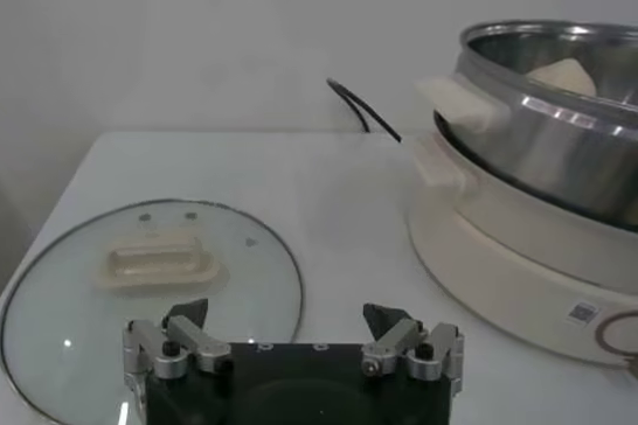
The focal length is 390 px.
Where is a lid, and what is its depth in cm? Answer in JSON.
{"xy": [166, 252], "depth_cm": 36.0}
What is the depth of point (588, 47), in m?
0.403
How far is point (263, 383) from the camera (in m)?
0.142
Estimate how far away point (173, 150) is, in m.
0.597
